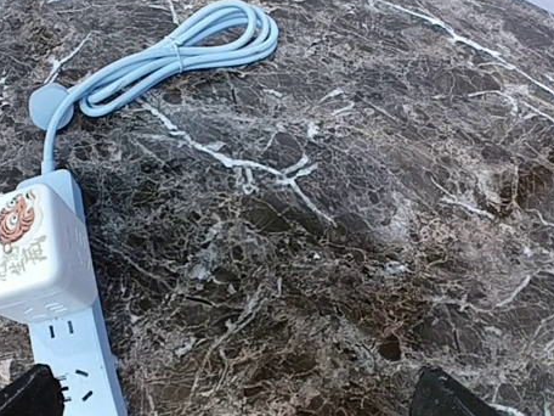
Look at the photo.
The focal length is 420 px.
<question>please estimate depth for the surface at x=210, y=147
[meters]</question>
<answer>0.303 meters</answer>
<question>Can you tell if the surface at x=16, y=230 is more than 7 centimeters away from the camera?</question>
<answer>yep</answer>
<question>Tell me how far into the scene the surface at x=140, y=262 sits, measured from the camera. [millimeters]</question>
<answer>264 millimeters</answer>
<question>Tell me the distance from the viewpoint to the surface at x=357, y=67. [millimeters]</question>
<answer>349 millimeters</answer>
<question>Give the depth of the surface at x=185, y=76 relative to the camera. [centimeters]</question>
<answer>33.0 centimeters</answer>
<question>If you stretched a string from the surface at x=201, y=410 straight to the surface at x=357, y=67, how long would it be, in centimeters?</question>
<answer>29.7 centimeters</answer>
